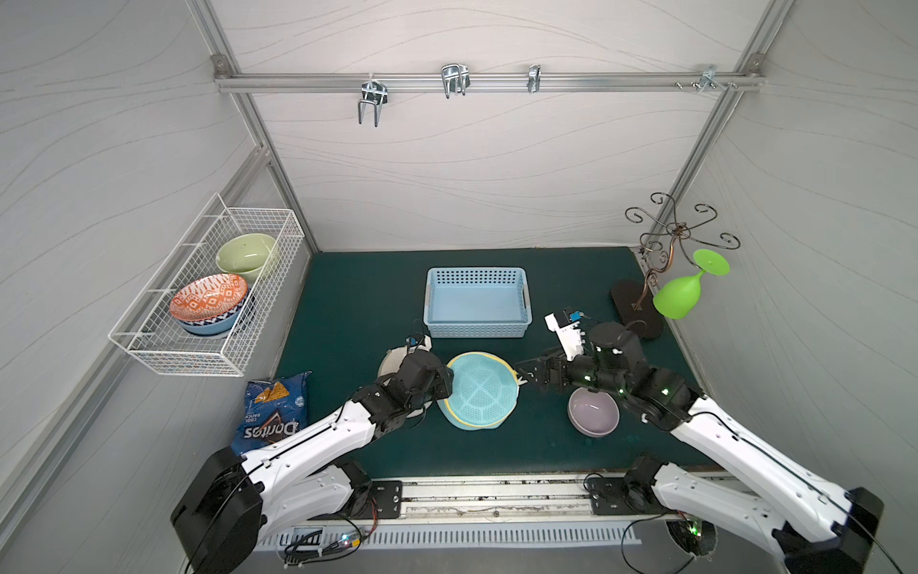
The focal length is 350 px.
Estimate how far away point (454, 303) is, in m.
1.097
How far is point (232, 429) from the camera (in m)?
0.819
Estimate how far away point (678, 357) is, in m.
0.993
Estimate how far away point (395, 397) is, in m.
0.630
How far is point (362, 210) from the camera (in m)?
1.125
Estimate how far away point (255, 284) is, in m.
0.633
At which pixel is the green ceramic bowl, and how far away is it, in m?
(245, 255), 0.749 m
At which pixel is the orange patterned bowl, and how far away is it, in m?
(231, 289), 0.661 m
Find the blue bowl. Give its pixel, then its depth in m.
(222, 327), 0.585 m
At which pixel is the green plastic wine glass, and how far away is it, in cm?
(677, 297), 81.6 cm
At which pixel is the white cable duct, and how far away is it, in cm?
(375, 536), 71.4 cm
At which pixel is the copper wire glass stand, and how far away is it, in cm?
(652, 245), 123.4 cm
